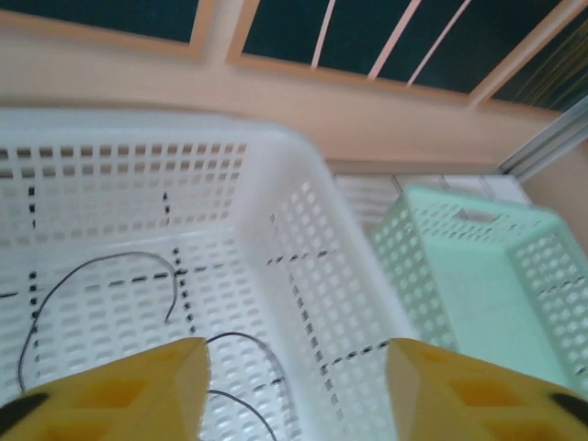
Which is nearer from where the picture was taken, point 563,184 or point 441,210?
point 441,210

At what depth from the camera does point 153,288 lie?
0.275 m

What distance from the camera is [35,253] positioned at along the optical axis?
25.0 centimetres

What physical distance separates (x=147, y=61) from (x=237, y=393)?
10.22 inches

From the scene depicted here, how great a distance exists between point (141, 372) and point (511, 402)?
0.230ft

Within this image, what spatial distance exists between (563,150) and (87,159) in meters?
0.708

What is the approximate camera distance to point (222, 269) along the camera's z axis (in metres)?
0.308

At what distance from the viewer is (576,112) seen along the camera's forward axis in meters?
0.571

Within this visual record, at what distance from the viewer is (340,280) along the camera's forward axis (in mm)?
260

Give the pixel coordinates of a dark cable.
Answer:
(110, 255)

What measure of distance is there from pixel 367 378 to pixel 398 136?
33.4 centimetres

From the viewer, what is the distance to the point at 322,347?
0.918ft

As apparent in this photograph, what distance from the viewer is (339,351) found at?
10.46 inches

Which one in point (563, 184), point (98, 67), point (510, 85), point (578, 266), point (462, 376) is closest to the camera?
point (462, 376)

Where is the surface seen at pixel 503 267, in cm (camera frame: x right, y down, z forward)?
(28.0, 6.0, 47.6)

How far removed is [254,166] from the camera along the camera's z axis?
0.951 ft

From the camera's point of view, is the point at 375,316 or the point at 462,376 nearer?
the point at 462,376

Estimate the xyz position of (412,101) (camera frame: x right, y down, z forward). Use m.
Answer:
(0.141, -0.142, 0.426)
